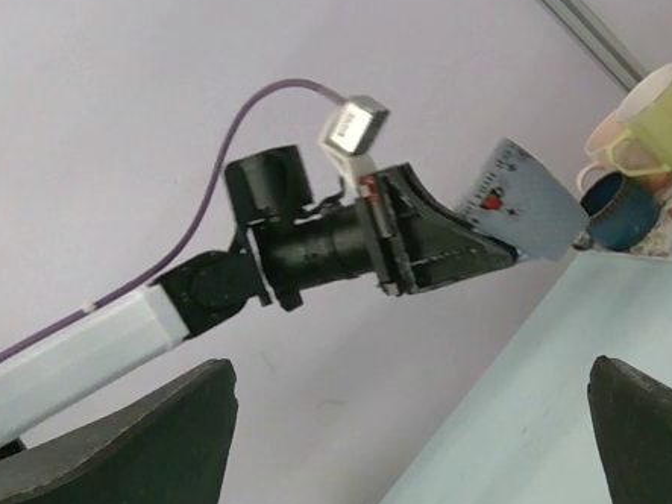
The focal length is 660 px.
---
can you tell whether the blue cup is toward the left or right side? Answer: right
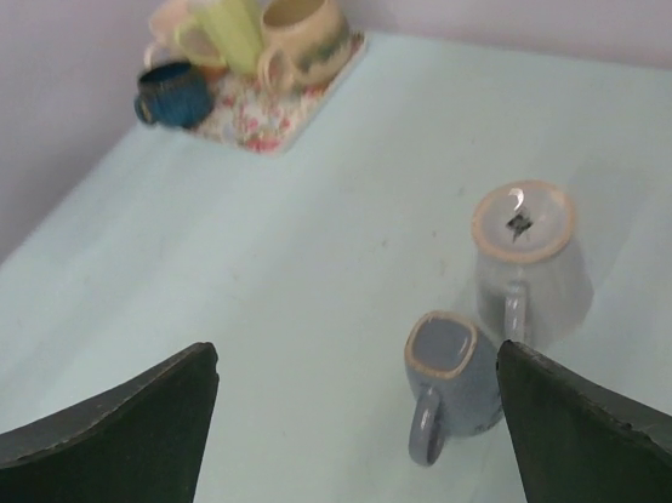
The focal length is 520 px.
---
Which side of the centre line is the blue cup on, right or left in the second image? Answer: left
